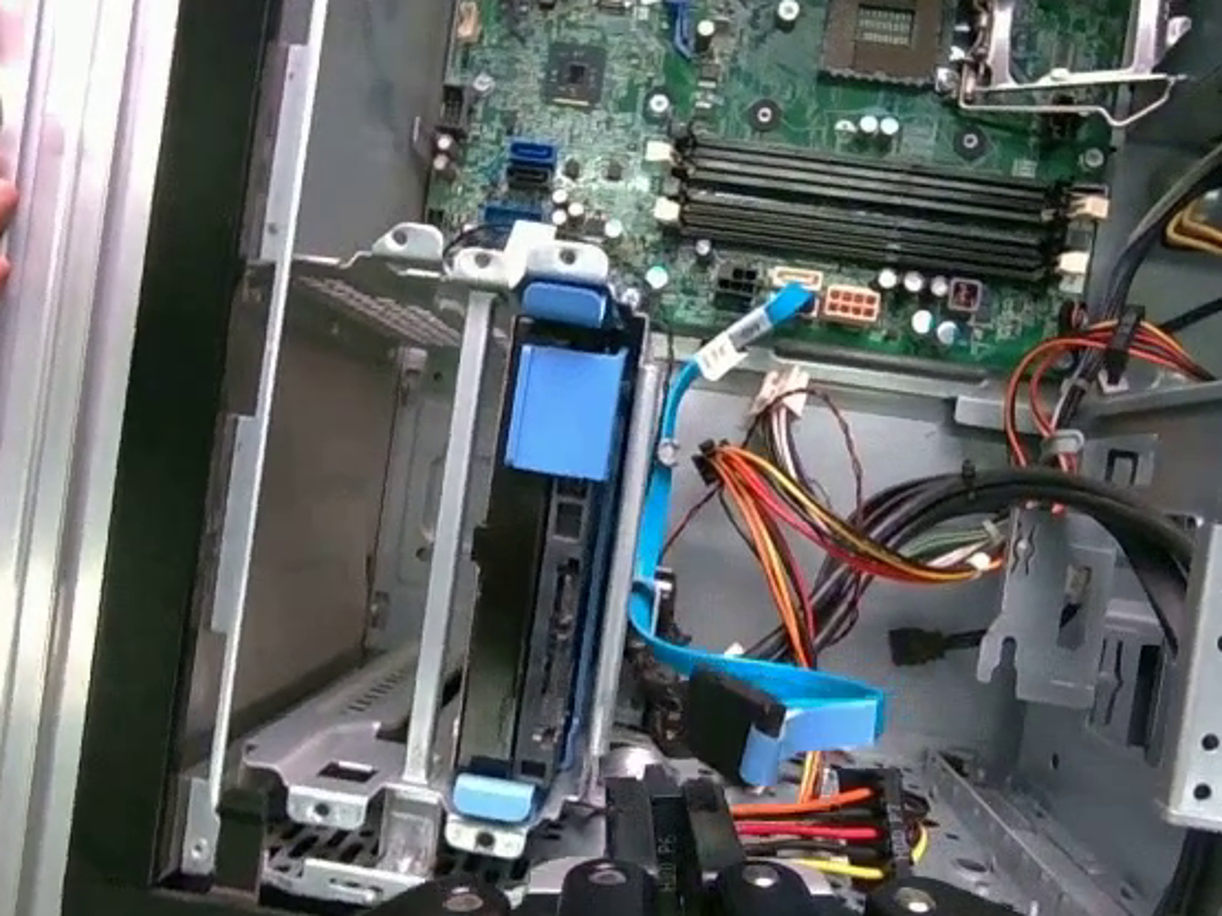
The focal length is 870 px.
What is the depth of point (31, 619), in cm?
35.7
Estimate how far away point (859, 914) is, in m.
0.107
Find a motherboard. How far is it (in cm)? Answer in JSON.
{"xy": [734, 115], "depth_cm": 31.8}
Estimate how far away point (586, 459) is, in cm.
18.2
